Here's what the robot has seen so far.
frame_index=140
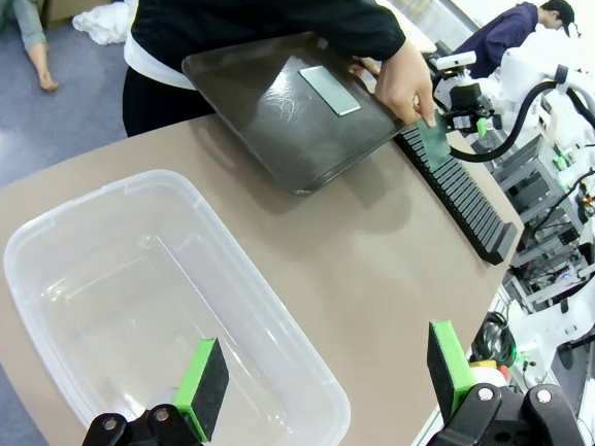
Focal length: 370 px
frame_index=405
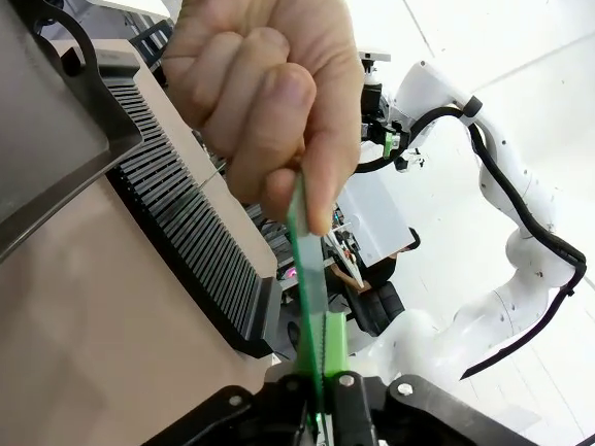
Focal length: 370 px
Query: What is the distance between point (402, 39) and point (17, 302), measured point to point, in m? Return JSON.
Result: {"value_m": 4.651}
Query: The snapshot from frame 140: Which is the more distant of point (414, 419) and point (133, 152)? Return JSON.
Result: {"value": "point (414, 419)"}
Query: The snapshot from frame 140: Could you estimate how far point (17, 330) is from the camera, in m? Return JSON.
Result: {"value_m": 0.302}
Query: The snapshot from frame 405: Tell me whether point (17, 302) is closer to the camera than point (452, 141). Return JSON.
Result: {"value": true}
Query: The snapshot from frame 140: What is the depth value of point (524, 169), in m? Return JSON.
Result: {"value_m": 2.915}
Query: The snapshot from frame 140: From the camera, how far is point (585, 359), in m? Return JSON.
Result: {"value_m": 2.764}
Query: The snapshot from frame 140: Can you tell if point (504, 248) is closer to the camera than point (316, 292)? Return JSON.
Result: {"value": false}
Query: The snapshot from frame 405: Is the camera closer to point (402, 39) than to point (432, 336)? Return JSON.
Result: {"value": false}
